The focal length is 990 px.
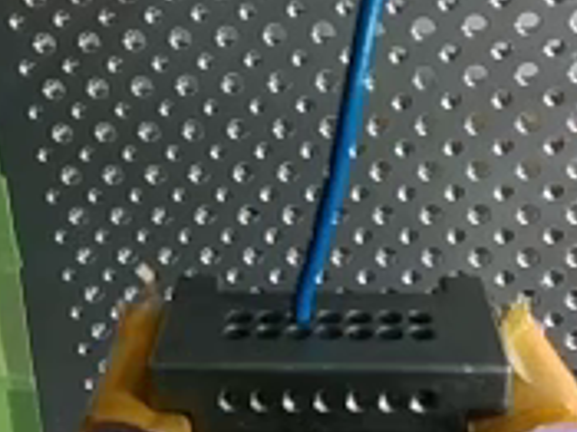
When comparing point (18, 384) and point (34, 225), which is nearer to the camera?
point (34, 225)

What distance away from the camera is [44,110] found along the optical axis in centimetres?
43.5

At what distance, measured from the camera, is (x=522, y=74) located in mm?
389

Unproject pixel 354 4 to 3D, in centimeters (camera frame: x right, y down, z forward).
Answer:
(2.6, -8.4, 39.1)

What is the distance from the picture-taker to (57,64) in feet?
1.392

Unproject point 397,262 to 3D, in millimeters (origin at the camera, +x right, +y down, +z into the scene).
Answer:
(47, 20, 431)

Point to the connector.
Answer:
(331, 347)

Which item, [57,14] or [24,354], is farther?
[24,354]

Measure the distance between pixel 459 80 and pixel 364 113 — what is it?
0.135ft

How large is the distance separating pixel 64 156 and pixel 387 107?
146 millimetres

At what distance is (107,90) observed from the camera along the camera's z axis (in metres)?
0.425

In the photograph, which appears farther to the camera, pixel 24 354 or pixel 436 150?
pixel 24 354

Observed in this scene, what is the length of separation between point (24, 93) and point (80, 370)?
14.1 cm

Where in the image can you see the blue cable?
[367, 37]

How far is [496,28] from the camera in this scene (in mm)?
381

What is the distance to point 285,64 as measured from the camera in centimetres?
40.4

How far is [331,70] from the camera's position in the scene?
0.401m

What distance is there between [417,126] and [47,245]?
0.595 ft

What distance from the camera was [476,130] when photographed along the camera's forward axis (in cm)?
40.2
